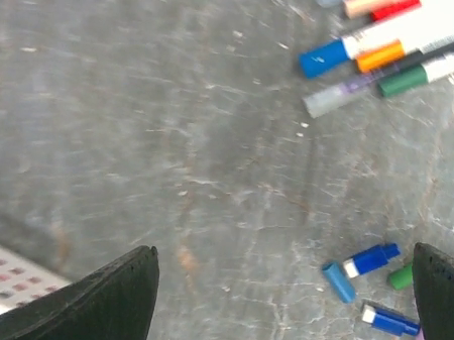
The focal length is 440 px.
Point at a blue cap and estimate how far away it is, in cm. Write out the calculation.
Position in the image: (325, 57)
Opposite edges: (301, 68), (344, 50)
Apparent size = √((344 - 301)² + (68 - 50)²) = 47 px
Actual size ≈ 3.0 cm
Distance from the camera = focal length × actual size / apparent size = 440 × 3.0 / 47 = 28.1 cm
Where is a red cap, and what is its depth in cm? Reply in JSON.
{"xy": [403, 5], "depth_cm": 27.8}
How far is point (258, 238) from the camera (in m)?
0.32
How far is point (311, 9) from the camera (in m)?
0.29
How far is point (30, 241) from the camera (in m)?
0.34
